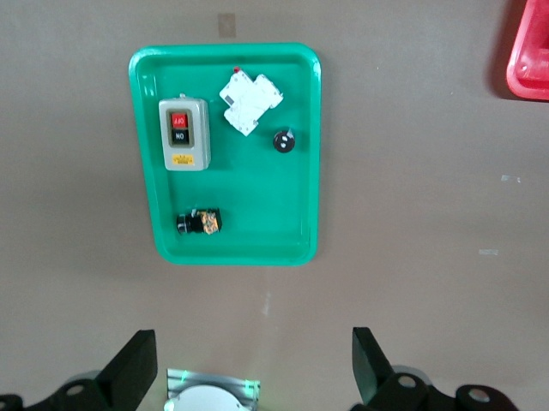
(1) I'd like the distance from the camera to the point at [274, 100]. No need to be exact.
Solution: 44cm
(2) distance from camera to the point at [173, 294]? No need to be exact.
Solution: 61cm
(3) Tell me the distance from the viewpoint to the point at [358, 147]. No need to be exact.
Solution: 49cm
